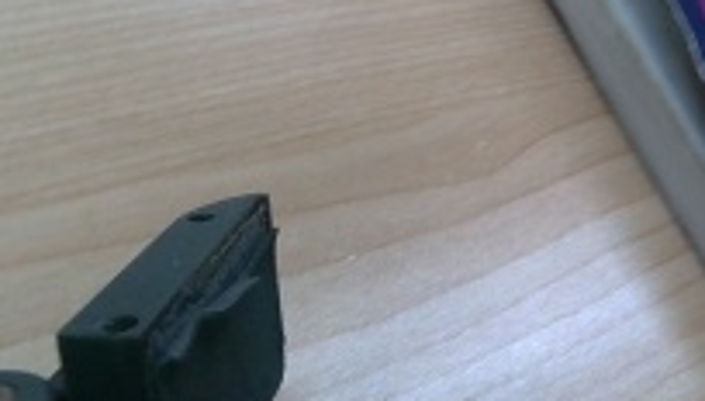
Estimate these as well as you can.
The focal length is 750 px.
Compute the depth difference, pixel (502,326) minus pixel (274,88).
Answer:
-0.030 metres
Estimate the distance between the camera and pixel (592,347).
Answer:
0.132 metres
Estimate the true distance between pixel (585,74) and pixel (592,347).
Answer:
0.071 metres
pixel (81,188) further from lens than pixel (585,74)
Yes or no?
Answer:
no
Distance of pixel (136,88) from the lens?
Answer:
0.161 metres
